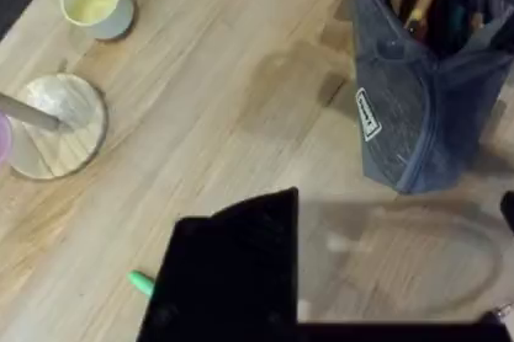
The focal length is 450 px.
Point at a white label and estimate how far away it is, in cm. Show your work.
Location: (370, 124)
Edges: (363, 88), (373, 136)
Apparent span = sqrt((373 - 363)**2 + (136 - 88)**2) = 49 px
True span ~ 3.7 cm
Depth = focal length * true span / apparent span = 450 * 3.7 / 49 = 34.0 cm
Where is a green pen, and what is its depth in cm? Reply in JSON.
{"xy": [134, 276], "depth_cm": 37.0}
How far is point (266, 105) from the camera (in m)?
0.40
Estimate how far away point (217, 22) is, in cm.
41.9
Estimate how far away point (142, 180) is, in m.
0.40
